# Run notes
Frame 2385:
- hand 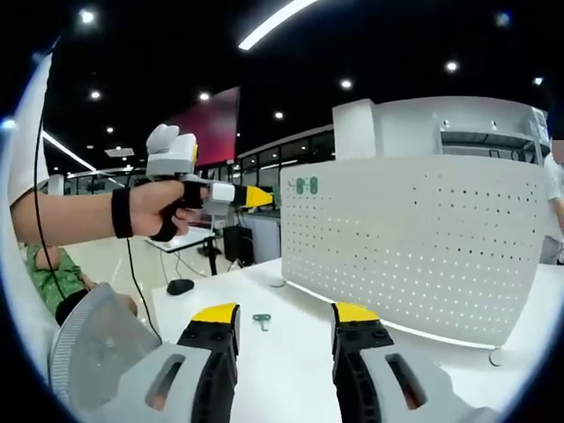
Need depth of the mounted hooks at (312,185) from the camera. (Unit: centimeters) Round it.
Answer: Along the camera's viewing axis, the mounted hooks at (312,185) are 48 cm out.
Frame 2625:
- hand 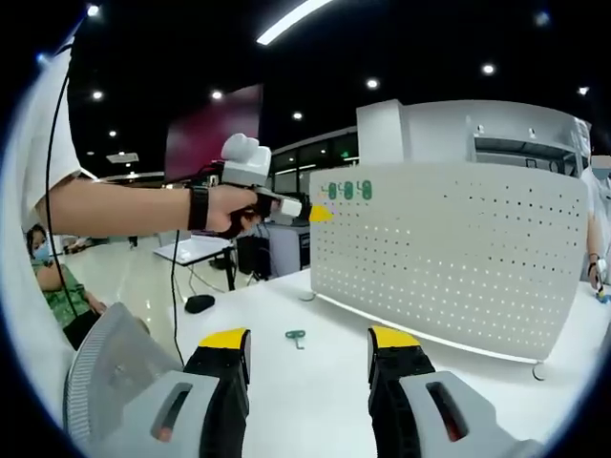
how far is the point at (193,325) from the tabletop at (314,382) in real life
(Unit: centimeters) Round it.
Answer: A string stretched from the tabletop at (314,382) to the point at (193,325) would measure 33 cm.
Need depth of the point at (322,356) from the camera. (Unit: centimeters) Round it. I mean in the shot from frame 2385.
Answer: The point at (322,356) has a depth from the camera of 27 cm.
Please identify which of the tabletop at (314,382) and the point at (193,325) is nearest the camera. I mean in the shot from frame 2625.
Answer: Of the point at (193,325) and the tabletop at (314,382), the one nearer the lens is the tabletop at (314,382).
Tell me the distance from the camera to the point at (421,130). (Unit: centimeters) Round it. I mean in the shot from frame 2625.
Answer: The range from the camera to the point at (421,130) is 224 cm.
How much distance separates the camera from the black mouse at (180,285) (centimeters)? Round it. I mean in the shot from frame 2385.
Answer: Relative to the camera, the black mouse at (180,285) sits at a depth of 49 cm.
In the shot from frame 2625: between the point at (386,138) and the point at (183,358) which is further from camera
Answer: Of the two, the point at (386,138) and the point at (183,358), the farther is the point at (386,138).
